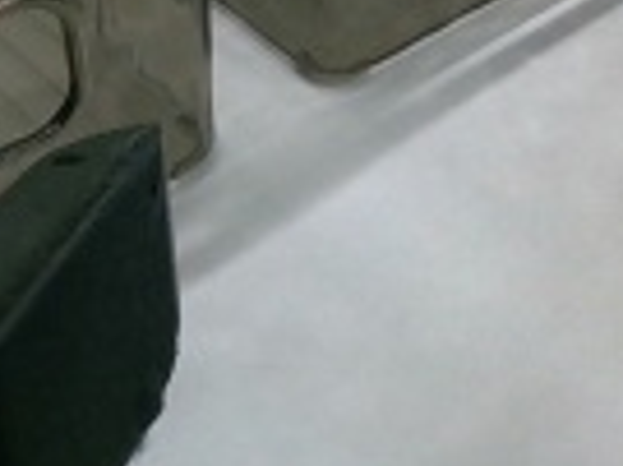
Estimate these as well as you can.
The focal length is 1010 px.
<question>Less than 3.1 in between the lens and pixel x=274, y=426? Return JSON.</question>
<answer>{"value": false}</answer>
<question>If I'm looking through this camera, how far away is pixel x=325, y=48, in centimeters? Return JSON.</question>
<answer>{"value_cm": 24.4}</answer>
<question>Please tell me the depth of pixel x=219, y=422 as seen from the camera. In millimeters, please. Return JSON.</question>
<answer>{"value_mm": 189}</answer>
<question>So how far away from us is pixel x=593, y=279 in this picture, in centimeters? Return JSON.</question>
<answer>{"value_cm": 21.2}</answer>
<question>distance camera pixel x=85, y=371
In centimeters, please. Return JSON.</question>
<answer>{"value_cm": 8.4}</answer>
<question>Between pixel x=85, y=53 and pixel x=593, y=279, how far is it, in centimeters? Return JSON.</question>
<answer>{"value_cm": 11.2}</answer>
